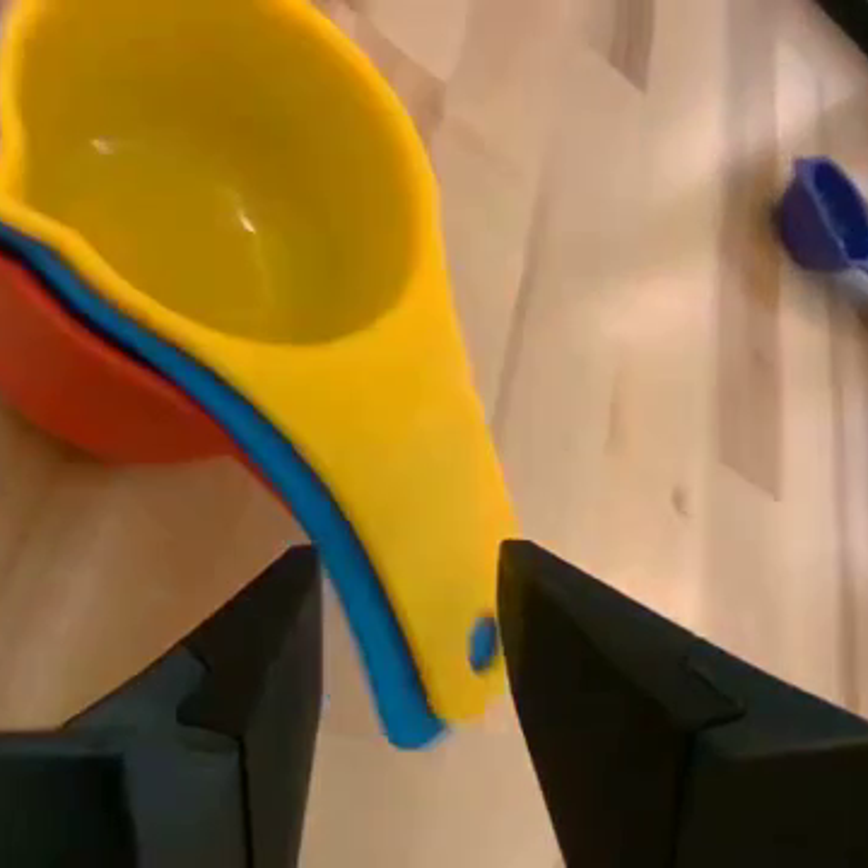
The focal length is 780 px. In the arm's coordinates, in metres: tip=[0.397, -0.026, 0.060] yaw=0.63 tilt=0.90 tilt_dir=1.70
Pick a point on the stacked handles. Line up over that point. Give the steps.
Stacked handles: at (440, 579)
Spot straight below the gripper: (370, 592)
Offset right in the image: about 0.014 m
Offset up in the image: about 0.004 m
Image right, in the arm's axes = (cos(yaw), sin(yaw)) = (cos(0.63), sin(0.63)) = (0.808, 0.589)
Image up, in the arm's axes = (-sin(yaw), cos(yaw)) = (-0.589, 0.808)
Move = offset right * image right + offset up * image up = 0.014 * (0.808, 0.589) + 0.004 * (-0.589, 0.808) = (0.009, 0.011) m
New position = tip + move = (0.397, -0.026) + (0.009, 0.011) = (0.406, -0.015) m
Distance to move = sqrt(0.009^2 + 0.011^2) = 0.014 m
Lined up already (within 0.02 m)? 0.014 < 0.02, so yes
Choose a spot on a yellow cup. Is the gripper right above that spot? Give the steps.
Yellow cup: at (210, 179)
Spot straight below the gripper: (370, 592)
Offset right in the image: about -0.022 m
Offset up in the image: about 0.088 m
Image right, in the arm's axes = (cos(yaw), sin(yaw)) = (cos(0.63), sin(0.63)) = (0.808, 0.589)
Image up, in the arm's axes = (-sin(yaw), cos(yaw)) = (-0.589, 0.808)
Move = offset right * image right + offset up * image up = -0.022 * (0.808, 0.589) + 0.088 * (-0.589, 0.808) = (-0.070, 0.058) m
New position = tip + move = (0.397, -0.026) + (-0.070, 0.058) = (0.327, 0.032) m
Distance to move = sqrt((-0.070)^2 + 0.058^2) = 0.091 m
Lined up (within 0.02 m)? 0.091 >= 0.02, so no
